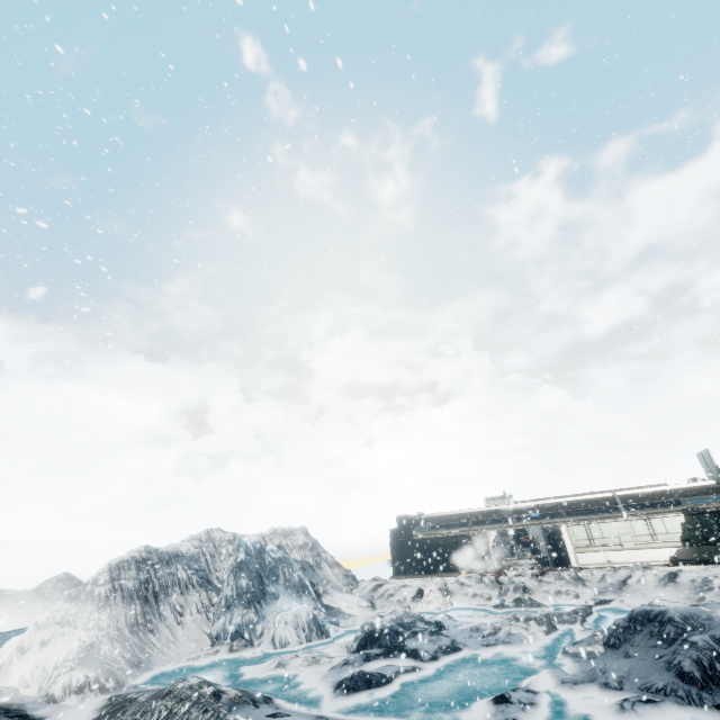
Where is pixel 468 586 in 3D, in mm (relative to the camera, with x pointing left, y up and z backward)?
(-7233, -15103, -23984)

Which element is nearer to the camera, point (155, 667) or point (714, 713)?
point (714, 713)

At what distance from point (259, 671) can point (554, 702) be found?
11022mm

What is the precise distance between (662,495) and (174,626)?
32.5 meters

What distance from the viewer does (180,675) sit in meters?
15.6

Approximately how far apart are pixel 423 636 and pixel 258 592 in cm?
1110

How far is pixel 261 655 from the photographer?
16984mm

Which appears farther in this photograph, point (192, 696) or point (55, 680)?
point (55, 680)

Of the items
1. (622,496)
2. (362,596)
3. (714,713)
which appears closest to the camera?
(714,713)

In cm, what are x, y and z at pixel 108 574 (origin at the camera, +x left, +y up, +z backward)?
(1343, -1145, -1923)

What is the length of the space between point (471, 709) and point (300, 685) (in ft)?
20.6

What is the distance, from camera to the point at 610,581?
70.8 ft

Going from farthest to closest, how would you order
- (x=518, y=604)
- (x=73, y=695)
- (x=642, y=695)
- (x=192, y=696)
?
(x=518, y=604)
(x=73, y=695)
(x=192, y=696)
(x=642, y=695)

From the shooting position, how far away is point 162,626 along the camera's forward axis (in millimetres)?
19031

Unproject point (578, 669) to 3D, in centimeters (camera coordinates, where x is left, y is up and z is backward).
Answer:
(-708, -1003, -1165)

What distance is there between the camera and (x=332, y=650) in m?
16.4

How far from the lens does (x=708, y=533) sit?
73.0ft

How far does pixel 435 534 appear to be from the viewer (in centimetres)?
3059

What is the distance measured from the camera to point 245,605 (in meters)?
20.6

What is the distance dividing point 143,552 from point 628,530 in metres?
31.1

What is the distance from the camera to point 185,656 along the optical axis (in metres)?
17.6

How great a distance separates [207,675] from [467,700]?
11.4m

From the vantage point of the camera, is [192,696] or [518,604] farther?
[518,604]
